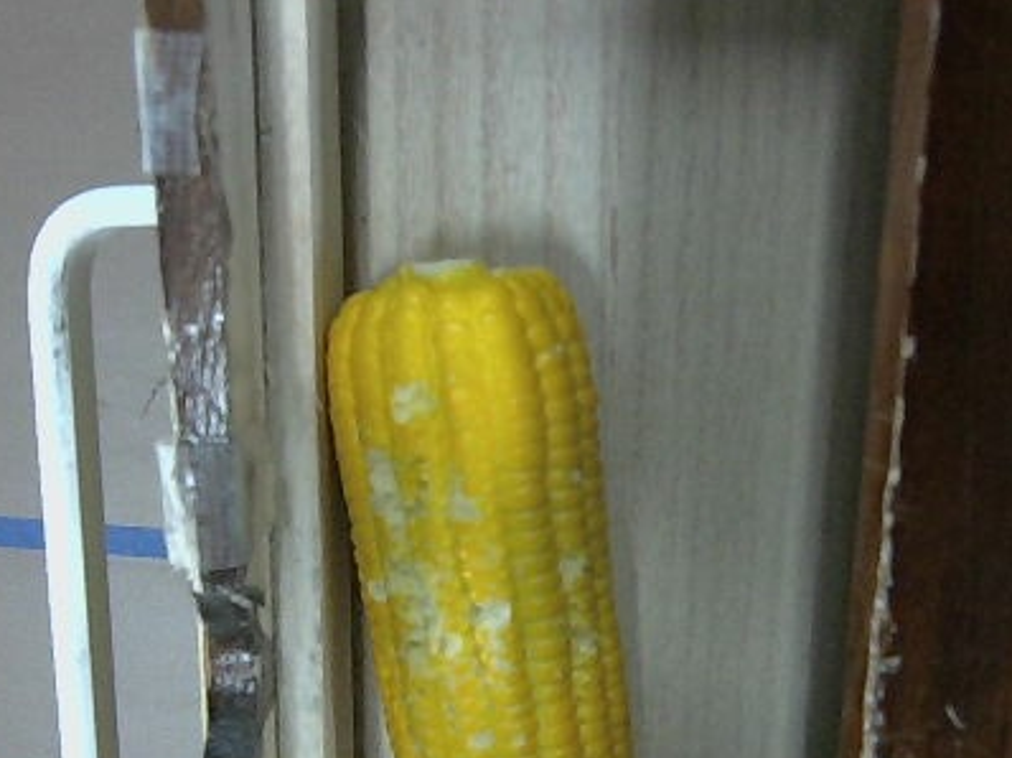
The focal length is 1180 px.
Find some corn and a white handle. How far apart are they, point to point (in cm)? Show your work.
Corn: at (458, 377), depth ≈ 20.0 cm
White handle: at (120, 207), depth ≈ 21.1 cm
Offset across the image ≈ 6.9 cm
Depth offset = 21.1 - 20.0 = 1.1 cm
Total distance = sqrt(offset across the image^2 + depth offset^2) = sqrt(6.9^2 + 1.1^2) = 7.0 cm
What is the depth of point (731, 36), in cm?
23.8
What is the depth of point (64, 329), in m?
0.22
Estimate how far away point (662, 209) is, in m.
0.24
